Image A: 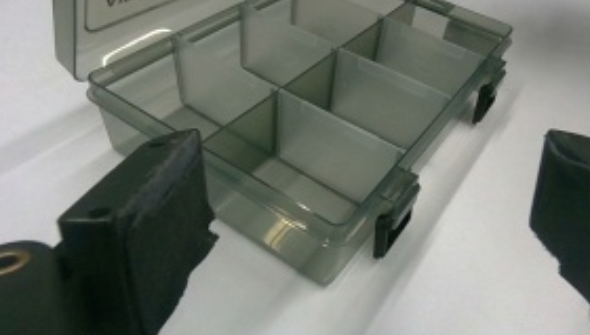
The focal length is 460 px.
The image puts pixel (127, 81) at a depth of 8.4 inches.
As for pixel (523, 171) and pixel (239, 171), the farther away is pixel (523, 171).
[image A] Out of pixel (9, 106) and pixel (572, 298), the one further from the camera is pixel (9, 106).
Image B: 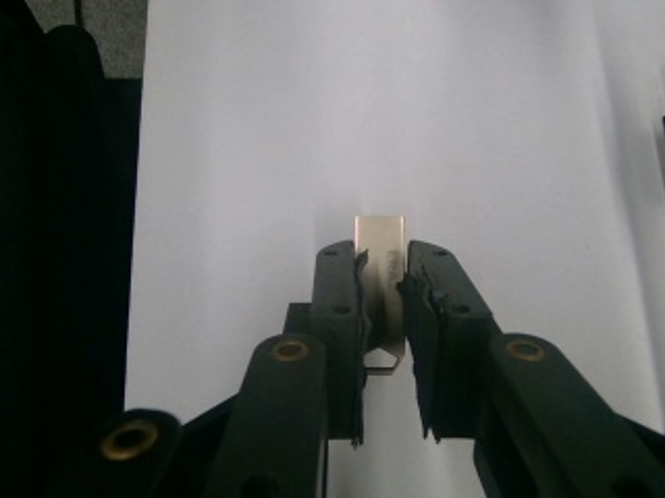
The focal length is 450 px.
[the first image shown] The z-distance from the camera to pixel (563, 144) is 3.5 inches.
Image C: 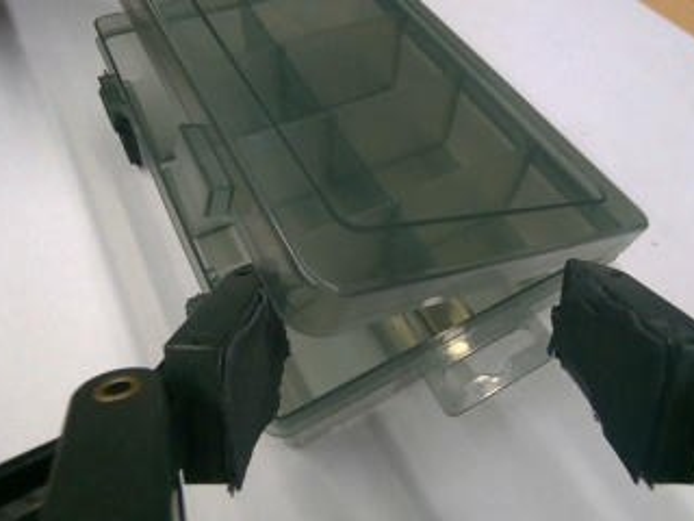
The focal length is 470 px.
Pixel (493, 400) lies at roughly 6.5 inches from the camera.
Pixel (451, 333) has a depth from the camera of 5.3 inches.
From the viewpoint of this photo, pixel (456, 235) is 5.9 inches away.
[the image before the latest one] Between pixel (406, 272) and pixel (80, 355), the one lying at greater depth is pixel (80, 355).
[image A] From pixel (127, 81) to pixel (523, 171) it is 8.0 inches.
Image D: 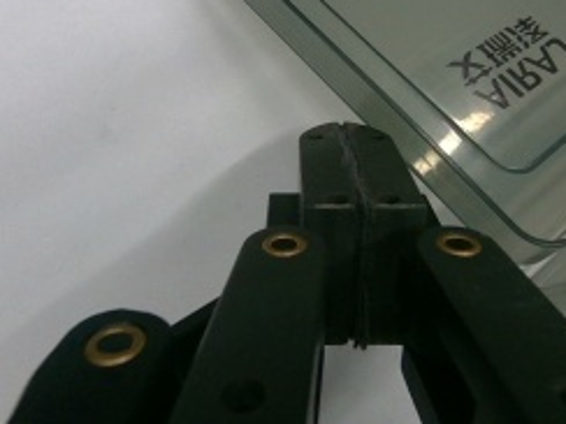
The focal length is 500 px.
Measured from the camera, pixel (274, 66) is 4.7 inches away.
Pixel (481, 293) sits 2.6 inches from the camera.
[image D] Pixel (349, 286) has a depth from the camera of 3.4 inches.
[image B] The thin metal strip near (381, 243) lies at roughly 4.0 inches from the camera.
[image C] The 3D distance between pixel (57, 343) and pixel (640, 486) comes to 8.1 inches.
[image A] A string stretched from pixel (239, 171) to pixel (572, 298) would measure 5.8 inches.
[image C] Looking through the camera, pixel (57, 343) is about 6.8 inches away.
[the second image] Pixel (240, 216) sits 5.1 inches from the camera.
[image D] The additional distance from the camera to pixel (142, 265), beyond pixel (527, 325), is 1.7 inches.
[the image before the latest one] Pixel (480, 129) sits 7.7 inches from the camera.
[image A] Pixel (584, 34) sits 14.3 inches from the camera.
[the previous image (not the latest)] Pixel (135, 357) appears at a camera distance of 6.7 inches.
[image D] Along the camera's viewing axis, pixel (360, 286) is 3.3 inches out.
